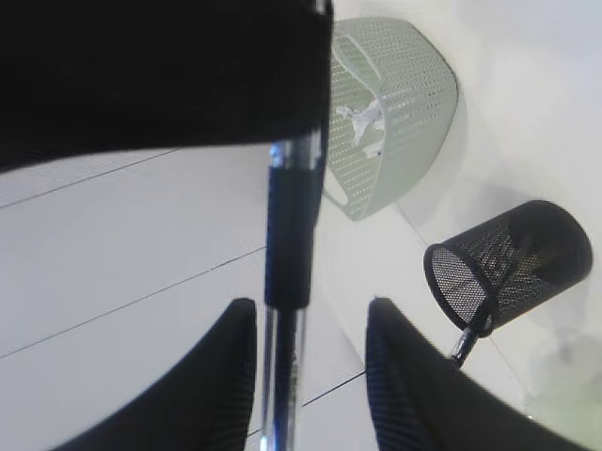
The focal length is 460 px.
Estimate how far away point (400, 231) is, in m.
0.647
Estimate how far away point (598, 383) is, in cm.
40.8
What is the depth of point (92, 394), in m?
1.002
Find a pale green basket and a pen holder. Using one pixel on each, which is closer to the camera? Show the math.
Pale green basket: at (395, 95), depth ≈ 39.6 cm
Pen holder: at (512, 259), depth ≈ 35.2 cm
Compare the depths: 35.2 < 39.6
Answer: pen holder
